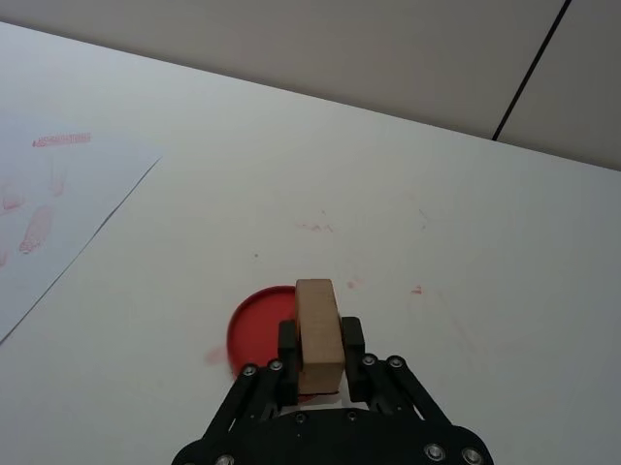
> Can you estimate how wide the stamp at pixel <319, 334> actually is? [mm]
18 millimeters
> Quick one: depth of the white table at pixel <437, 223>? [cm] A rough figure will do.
29 centimeters
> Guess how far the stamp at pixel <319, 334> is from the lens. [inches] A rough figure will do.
6 inches
